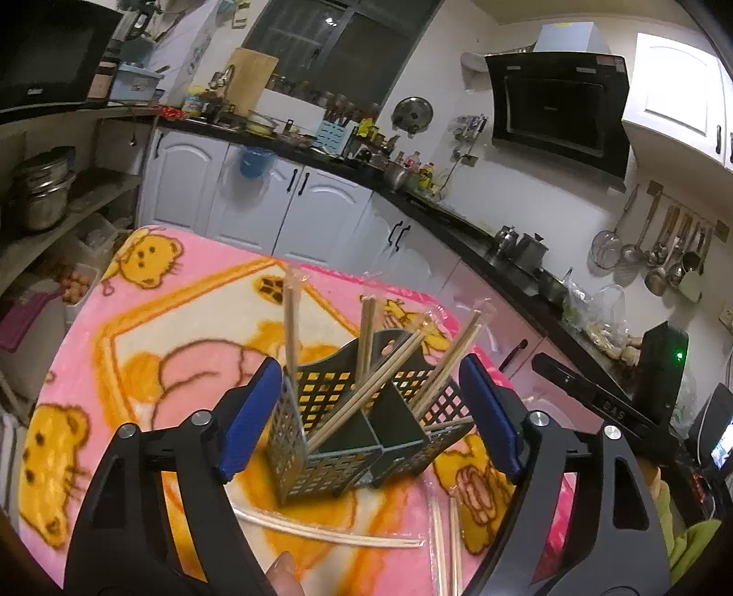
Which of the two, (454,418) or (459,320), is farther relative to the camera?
(459,320)

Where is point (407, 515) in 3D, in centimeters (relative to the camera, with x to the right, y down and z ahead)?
(4.5, 24.1, 23.2)

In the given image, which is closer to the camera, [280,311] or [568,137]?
[280,311]

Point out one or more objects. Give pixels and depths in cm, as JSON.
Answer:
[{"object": "dark perforated utensil caddy", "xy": [361, 426], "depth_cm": 20.9}]

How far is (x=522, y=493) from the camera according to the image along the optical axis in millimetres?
49

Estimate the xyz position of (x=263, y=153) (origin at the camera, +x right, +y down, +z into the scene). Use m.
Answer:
(-0.478, -0.645, 1.146)

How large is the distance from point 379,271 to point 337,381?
1093 mm

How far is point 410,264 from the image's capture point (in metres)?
1.109

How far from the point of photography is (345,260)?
1649mm

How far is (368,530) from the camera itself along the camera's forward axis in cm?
20.4

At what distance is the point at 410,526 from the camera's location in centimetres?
22.1

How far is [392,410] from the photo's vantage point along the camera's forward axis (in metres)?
0.252

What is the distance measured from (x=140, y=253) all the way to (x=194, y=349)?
0.782 ft

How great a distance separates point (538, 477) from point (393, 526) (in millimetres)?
254

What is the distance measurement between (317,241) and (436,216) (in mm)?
711

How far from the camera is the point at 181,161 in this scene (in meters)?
1.075

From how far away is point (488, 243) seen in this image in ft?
4.054

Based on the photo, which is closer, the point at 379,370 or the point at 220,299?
the point at 379,370
